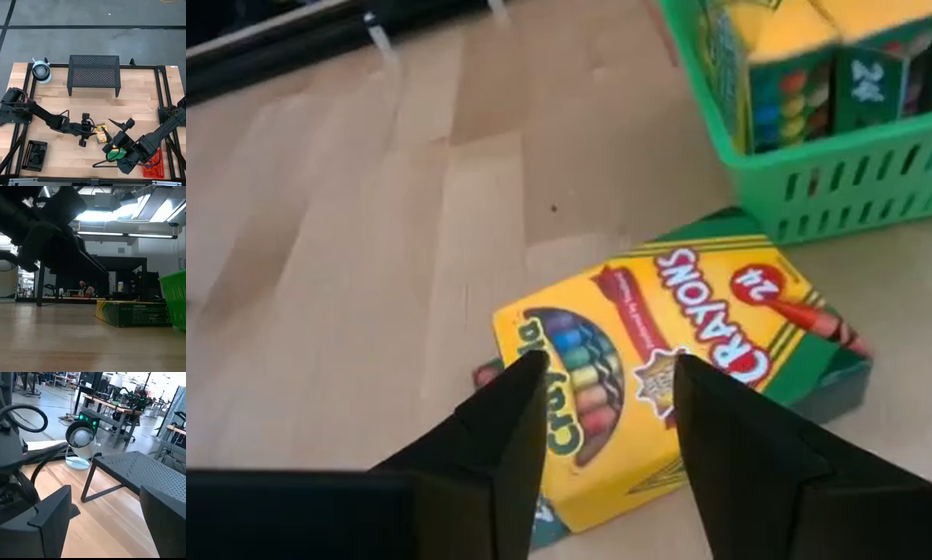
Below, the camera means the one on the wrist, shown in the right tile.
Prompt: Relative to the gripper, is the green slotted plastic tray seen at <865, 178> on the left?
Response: No

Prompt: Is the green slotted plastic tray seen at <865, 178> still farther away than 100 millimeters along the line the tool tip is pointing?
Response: No

